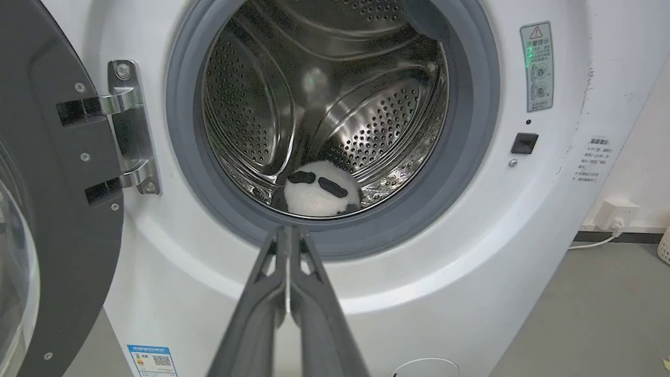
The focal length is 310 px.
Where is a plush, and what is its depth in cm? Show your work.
Location: (321, 194)
Edge pixels: (279, 188), (359, 188)
Size in pixels = 359 − 279 = 80 px
True size ≈ 14.3 cm
Distance = focal length × true size / size in pixels = 310 × 14.3 / 80 = 55.4 cm
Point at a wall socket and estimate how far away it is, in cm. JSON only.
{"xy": [611, 213], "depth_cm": 91.3}
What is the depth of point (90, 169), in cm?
27.5
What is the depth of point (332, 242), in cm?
40.2
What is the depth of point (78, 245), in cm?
28.4
